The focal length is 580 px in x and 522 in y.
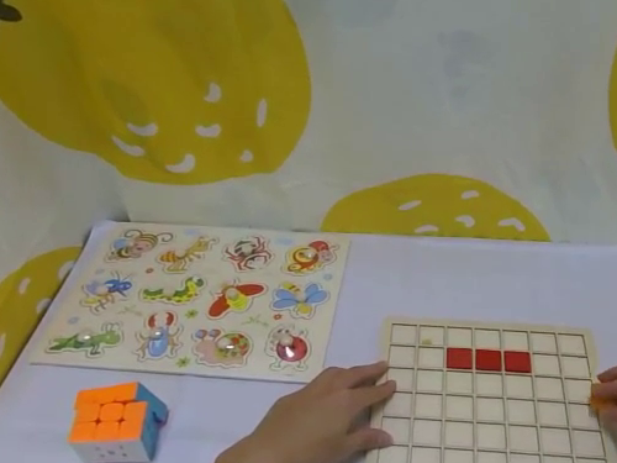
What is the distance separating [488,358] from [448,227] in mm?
192

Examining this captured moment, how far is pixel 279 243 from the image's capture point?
2.368 feet

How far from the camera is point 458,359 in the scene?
0.565 metres

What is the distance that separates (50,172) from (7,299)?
0.504 ft

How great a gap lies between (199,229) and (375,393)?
353 mm

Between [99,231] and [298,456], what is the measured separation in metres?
0.468

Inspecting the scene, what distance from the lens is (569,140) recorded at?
560mm

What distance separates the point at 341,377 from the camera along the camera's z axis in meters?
0.522

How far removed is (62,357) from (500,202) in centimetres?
50.1

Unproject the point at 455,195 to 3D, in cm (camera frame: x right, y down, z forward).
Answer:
(16.8, -4.6, 64.2)

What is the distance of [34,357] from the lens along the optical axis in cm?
64.2

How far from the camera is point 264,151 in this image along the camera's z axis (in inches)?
25.61

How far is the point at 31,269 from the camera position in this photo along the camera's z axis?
2.232 ft

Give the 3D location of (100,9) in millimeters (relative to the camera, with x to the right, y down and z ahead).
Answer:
(-180, -218, 561)

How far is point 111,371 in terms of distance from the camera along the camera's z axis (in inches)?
24.13

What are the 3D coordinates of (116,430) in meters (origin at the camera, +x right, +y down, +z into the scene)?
(-0.158, 0.185, 0.506)

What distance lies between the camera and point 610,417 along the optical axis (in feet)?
1.541
